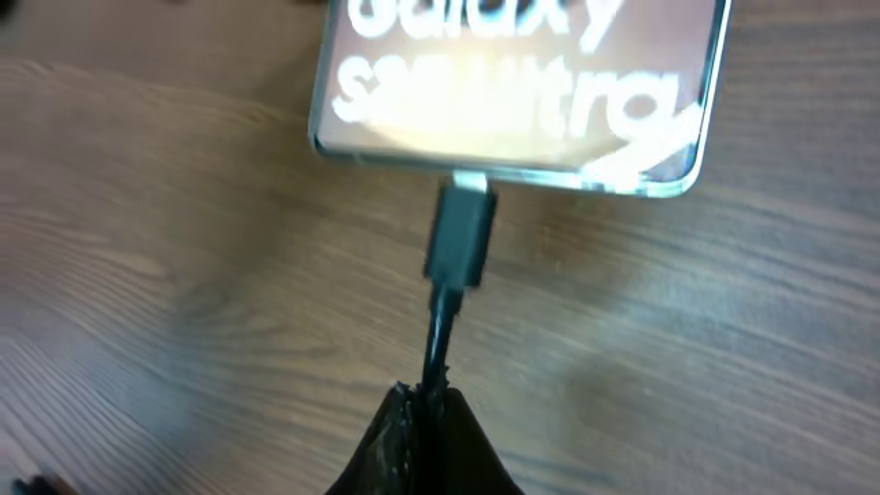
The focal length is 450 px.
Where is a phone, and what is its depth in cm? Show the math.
Position in the image: (536, 91)
Edges: (314, 98), (712, 98)
Size in pixels = 712 - 314 = 398 px
True size ≈ 7.7 cm
Distance = focal length × true size / size in pixels = 450 × 7.7 / 398 = 8.7 cm
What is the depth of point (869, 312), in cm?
20.2
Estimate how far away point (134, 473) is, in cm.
34.7
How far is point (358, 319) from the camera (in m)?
0.301
